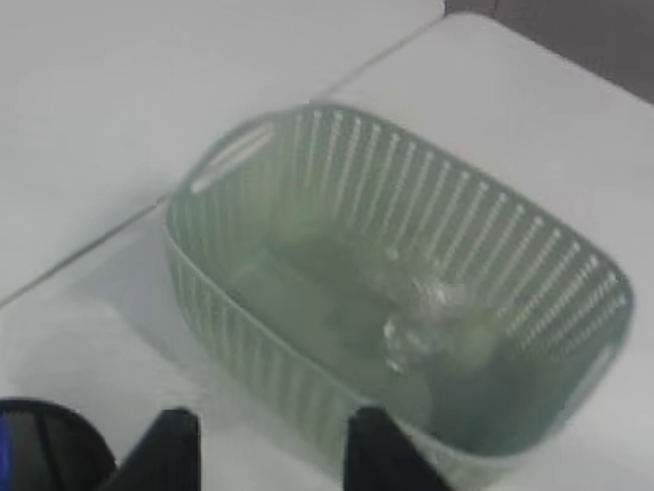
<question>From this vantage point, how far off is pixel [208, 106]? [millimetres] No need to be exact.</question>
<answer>559 mm.</answer>
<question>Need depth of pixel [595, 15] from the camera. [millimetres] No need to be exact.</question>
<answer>1182 mm.</answer>
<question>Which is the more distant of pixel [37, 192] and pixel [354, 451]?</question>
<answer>Pixel [37, 192].</answer>
